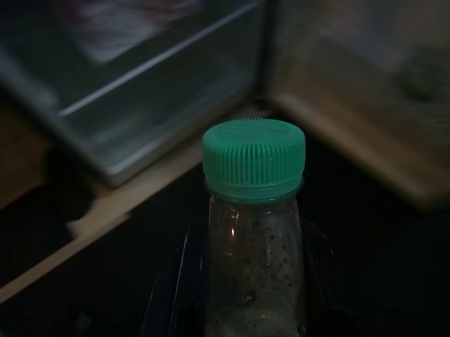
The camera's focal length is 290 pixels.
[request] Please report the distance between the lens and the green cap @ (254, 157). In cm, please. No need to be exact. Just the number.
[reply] 7
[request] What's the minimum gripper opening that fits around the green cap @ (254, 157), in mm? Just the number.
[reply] 27
